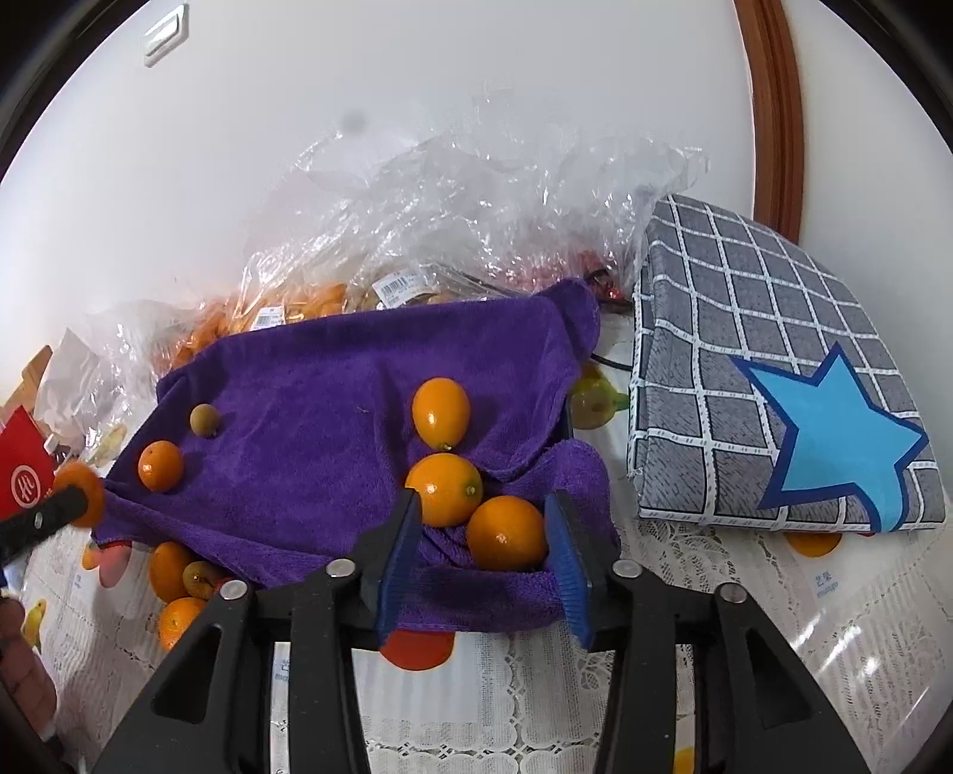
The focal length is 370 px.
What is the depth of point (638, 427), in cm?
17.5
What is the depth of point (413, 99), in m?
0.30
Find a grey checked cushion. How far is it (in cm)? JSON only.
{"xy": [775, 381], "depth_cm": 17.6}
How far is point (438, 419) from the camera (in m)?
0.19
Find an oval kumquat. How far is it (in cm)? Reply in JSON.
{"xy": [441, 412], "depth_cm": 18.9}
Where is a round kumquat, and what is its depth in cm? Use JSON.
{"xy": [444, 490], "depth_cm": 14.9}
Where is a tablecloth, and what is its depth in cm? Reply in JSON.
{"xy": [685, 573], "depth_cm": 12.9}
